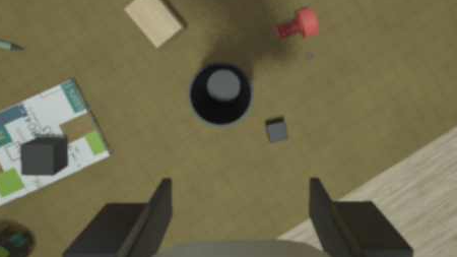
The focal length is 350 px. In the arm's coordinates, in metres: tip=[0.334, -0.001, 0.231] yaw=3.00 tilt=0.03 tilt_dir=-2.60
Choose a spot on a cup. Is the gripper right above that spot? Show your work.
Cup: pixel (221, 94)
Where the gripper would land: (236, 103)
Offset right in the image ≈ -0.022 m
Offset up in the image ≈ 0.007 m
Image right, in the arm's axes = (cos(yaw), sin(yaw)) = (cos(3.00), sin(3.00)) = (-0.990, 0.141)
Image up, in the arm's axes = (-sin(yaw), cos(yaw)) = (-0.141, -0.990)
Move = offset right × image right + offset up × image up = -0.022 × (-0.990, 0.141) + 0.007 × (-0.141, -0.990) = (0.021, -0.010) m
Goal = tip + move = (0.334, -0.001) + (0.021, -0.010) = (0.355, -0.011) m
Length of the move = √(0.021² + (-0.010)²) = 0.023 m
Lined up (within 0.02 m)? 0.023 ≥ 0.02, so no
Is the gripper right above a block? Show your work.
Block: pixel (276, 130)
Where the gripper would land: (236, 103)
Offset right in the image ≈ 0.056 m
Offset up in the image ≈ -0.039 m
Image right, in the arm's axes = (cos(yaw), sin(yaw)) = (cos(3.00), sin(3.00)) = (-0.990, 0.141)
Image up, in the arm's axes = (-sin(yaw), cos(yaw)) = (-0.141, -0.990)
Move = offset right × image right + offset up × image up = 0.056 × (-0.990, 0.141) + (-0.039) × (-0.141, -0.990) = (-0.050, 0.047) m
Goal = tip + move = (0.334, -0.001) + (-0.050, 0.047) = (0.284, 0.046) m
Length of the move = √((-0.050)² + 0.047²) = 0.069 m
Lined up (within 0.02 m)? 0.069 ≥ 0.02, so no
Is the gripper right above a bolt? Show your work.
Bolt: pixel (300, 24)
Where the gripper would land: (236, 103)
Offset right in the image ≈ 0.085 m
Offset up in the image ≈ 0.105 m
Image right, in the arm's axes = (cos(yaw), sin(yaw)) = (cos(3.00), sin(3.00)) = (-0.990, 0.141)
Image up, in the arm's axes = (-sin(yaw), cos(yaw)) = (-0.141, -0.990)
Move = offset right × image right + offset up × image up = 0.085 × (-0.990, 0.141) + 0.105 × (-0.141, -0.990) = (-0.099, -0.092) m
Goal = tip + move = (0.334, -0.001) + (-0.099, -0.092) = (0.235, -0.093) m
Length of the move = √((-0.099)² + (-0.092)²) = 0.135 m
Lined up (within 0.02 m)? 0.135 ≥ 0.02, so no
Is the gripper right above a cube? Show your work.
Cube: pixel (44, 155)
Where the gripper would land: (236, 103)
Offset right in the image ≈ -0.242 m
Offset up in the image ≈ -0.066 m
Image right, in the arm's axes = (cos(yaw), sin(yaw)) = (cos(3.00), sin(3.00)) = (-0.990, 0.141)
Image up, in the arm's axes = (-sin(yaw), cos(yaw)) = (-0.141, -0.990)
Move = offset right × image right + offset up × image up = -0.242 × (-0.990, 0.141) + (-0.066) × (-0.141, -0.990) = (0.249, 0.031) m
Goal = tip + move = (0.334, -0.001) + (0.249, 0.031) = (0.583, 0.030) m
Length of the move = √(0.249² + 0.031²) = 0.251 m
Lined up (within 0.02 m)? 0.251 ≥ 0.02, so no
